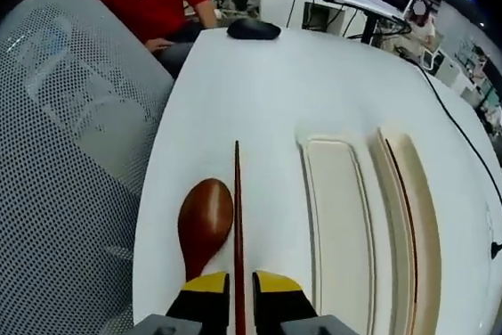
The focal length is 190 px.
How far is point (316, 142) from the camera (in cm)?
16.4
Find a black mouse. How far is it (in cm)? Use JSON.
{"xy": [244, 28], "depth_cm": 25.2}
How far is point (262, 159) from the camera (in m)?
0.161
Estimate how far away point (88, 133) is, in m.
0.121
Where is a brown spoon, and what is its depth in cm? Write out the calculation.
Pixel: (206, 209)
Opposite edges: (178, 229), (230, 229)
Span in pixels = 230 - 178 = 52 px
Actual span: about 3.8 cm
Distance = focal length * actual span / span in pixels = 190 * 3.8 / 52 = 13.9 cm
